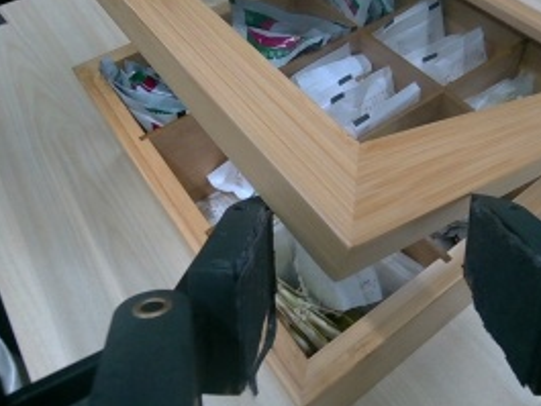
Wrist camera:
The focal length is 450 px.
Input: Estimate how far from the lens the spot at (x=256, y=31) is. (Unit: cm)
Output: Somewhere near 28.5 centimetres.
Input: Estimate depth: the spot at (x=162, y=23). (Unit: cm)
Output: The spot at (x=162, y=23) sits about 15.8 centimetres away.
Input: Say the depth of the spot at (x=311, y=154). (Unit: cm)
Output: The depth is 11.1 centimetres.
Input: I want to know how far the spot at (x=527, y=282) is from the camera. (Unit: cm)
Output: Roughly 6.7 centimetres from the viewpoint.
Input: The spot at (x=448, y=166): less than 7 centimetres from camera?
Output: No.
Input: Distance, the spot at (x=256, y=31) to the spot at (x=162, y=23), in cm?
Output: Looks like 13.9 centimetres.
